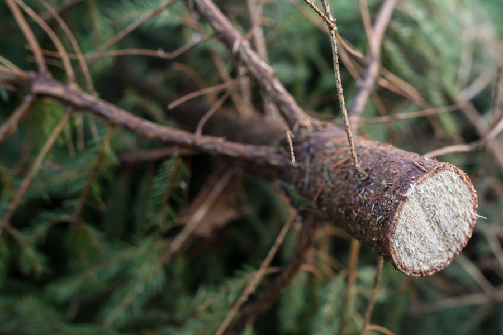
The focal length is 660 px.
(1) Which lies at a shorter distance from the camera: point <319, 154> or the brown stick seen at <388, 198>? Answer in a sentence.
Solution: The closer one is the brown stick seen at <388, 198>.
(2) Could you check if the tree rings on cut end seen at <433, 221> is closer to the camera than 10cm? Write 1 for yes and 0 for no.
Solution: 0
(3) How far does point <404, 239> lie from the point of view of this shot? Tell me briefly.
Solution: 28.0cm, roughly.
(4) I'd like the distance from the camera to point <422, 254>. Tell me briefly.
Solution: 28.6cm or so.
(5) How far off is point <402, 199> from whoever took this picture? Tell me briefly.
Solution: Close to 27.3cm.
